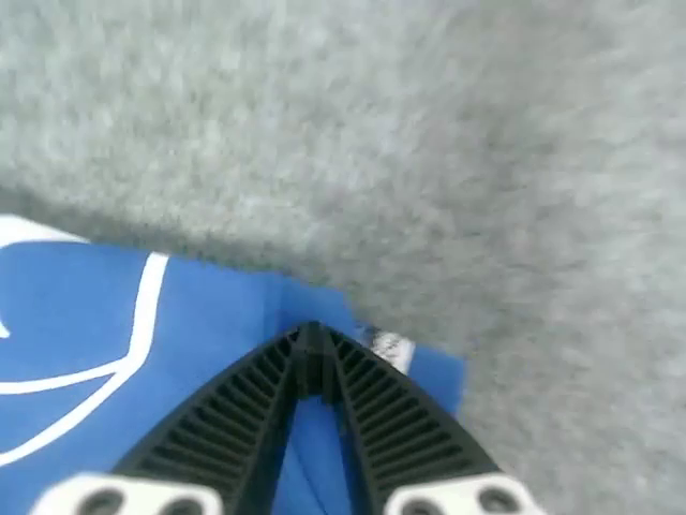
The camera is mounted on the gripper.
how much behind the blue shirt at column 107, row 322 is the surface at column 389, row 304
In cm, please. Round it.
Approx. 2cm
Compute the depth of the small white label at column 386, row 347 in camera coordinates. In cm, please. Round it.
Approx. 13cm
How far does the surface at column 149, row 153 lie from the point of view of this shot in cm? Round it.
Approx. 14cm
Can you tell how far the surface at column 66, row 181 is from the camera in cm? Round it.
Approx. 14cm
depth of the surface at column 243, row 299
In cm, please. Round it.
Approx. 13cm
What is the distance between the camera and the surface at column 227, row 65 in cm? Round it.
Approx. 14cm
need distance the small white label at column 386, row 347 to the blue shirt at column 107, row 322
In cm, please. Round it.
Approx. 7cm
What's the spatial distance between the surface at column 227, row 65 and the surface at column 149, row 153 in cm? Round it.
Approx. 3cm
